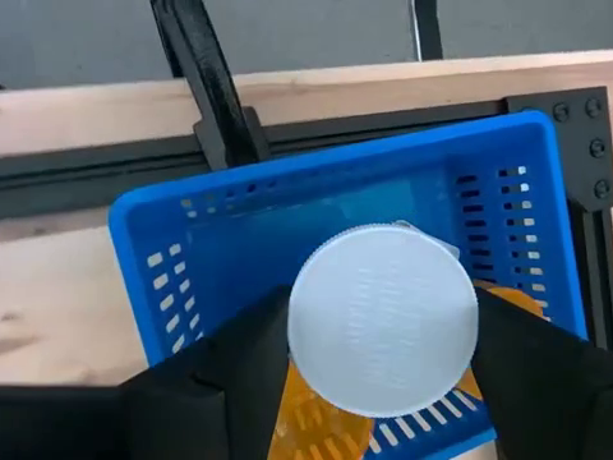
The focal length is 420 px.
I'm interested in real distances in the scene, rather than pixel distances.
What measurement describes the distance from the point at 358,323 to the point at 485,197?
0.117 metres

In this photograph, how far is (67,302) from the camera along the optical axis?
170 millimetres

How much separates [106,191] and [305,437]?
0.111 meters

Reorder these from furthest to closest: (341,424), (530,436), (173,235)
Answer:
1. (173,235)
2. (341,424)
3. (530,436)

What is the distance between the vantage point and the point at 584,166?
193mm

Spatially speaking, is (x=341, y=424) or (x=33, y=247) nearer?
(x=341, y=424)

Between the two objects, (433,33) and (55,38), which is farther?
(433,33)

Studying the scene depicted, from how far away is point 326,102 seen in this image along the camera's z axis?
0.188 metres

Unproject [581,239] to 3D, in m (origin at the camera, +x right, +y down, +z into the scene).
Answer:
(0.141, 0.005, 0.200)

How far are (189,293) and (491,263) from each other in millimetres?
134

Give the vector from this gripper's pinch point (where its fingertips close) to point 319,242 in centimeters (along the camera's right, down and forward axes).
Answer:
(-1.3, -1.4, 7.9)

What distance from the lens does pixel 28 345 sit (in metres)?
0.167

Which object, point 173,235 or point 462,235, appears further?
point 462,235

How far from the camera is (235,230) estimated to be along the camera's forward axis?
17.9cm

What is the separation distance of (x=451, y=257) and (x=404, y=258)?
11 millimetres

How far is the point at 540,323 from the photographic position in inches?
3.02

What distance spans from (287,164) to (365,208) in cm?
7.3

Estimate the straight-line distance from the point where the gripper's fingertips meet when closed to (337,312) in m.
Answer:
0.017

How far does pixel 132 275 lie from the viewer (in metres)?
0.119

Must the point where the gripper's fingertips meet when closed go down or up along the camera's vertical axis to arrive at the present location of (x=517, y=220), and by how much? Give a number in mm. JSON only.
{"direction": "up", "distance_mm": 23}

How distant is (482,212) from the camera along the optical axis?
0.607ft

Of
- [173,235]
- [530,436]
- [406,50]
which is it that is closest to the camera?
[530,436]

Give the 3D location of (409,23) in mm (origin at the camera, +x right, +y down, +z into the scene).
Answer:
(260, -519, 1024)

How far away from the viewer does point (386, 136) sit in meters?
0.180

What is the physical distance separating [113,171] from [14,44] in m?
0.811

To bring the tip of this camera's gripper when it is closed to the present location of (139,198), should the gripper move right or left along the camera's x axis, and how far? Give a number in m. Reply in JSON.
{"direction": "left", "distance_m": 0.065}

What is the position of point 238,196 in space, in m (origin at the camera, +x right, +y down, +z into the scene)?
(-0.024, -0.012, 0.149)
